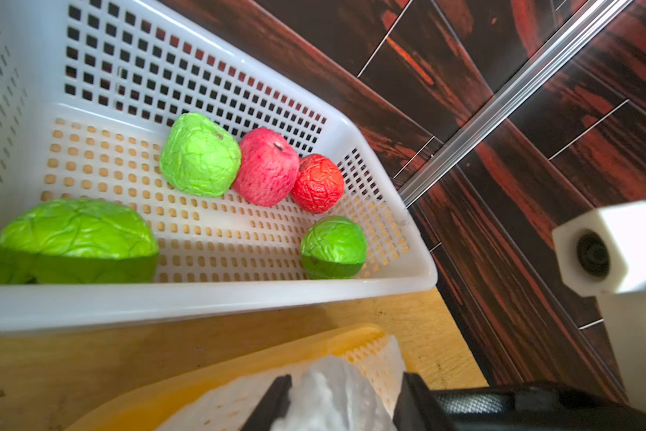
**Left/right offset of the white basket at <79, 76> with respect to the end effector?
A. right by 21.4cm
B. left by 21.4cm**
B

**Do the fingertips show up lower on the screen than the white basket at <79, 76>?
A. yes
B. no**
A

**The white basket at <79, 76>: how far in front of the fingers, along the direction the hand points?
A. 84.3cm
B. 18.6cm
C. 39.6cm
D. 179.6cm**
B

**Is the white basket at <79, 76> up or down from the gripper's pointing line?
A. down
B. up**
B

